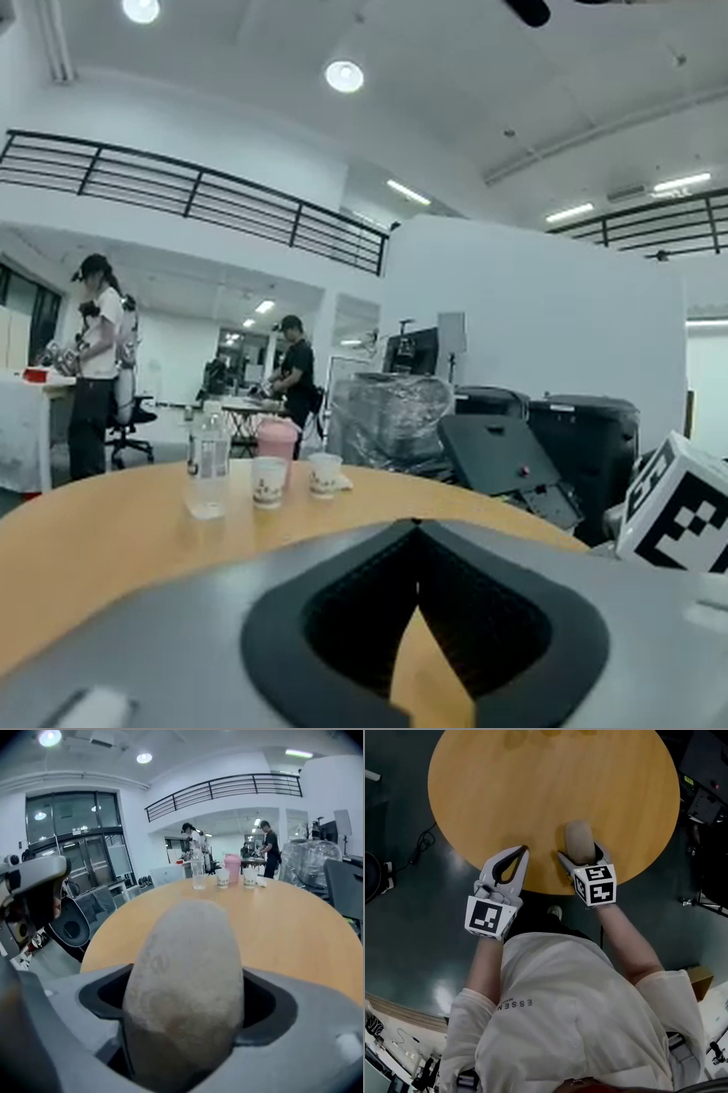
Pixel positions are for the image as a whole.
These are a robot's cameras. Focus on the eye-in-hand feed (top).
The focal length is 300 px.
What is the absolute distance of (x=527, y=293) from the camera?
2.431 metres

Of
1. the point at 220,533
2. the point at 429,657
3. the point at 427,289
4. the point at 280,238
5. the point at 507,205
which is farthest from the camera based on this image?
the point at 507,205

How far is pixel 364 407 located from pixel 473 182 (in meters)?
6.665

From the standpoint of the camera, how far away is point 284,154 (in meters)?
4.306

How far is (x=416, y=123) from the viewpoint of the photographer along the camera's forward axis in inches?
191.66

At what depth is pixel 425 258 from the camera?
12.837ft

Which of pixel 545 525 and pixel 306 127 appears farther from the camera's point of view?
pixel 306 127

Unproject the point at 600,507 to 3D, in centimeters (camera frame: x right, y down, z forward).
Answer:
(107.4, 67.2, 103.7)

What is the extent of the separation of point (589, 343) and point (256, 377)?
7.490m

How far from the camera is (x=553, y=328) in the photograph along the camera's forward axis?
2158 millimetres

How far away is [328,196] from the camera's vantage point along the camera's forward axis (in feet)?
15.506

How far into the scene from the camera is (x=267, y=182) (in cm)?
418.3

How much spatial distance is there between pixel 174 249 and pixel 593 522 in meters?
4.707

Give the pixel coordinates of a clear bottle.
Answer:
(205, 464)

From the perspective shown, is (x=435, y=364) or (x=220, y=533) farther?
(x=435, y=364)

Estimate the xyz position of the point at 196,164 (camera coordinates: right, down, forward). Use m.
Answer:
(-2.352, -2.683, 3.547)

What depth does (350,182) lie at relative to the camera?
587.1 centimetres

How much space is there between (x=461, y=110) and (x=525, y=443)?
6.008m
